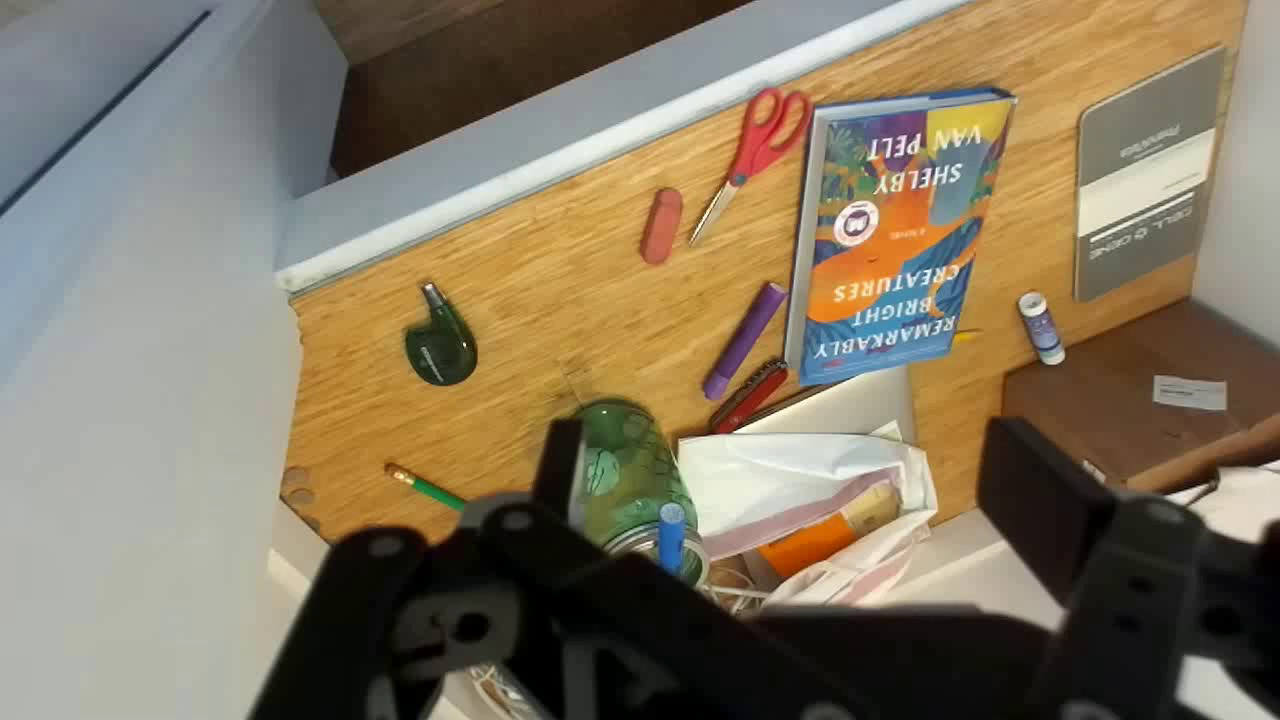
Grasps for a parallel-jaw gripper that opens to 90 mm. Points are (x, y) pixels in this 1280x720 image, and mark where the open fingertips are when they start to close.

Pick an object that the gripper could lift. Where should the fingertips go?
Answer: [[405, 367], [477, 326]]

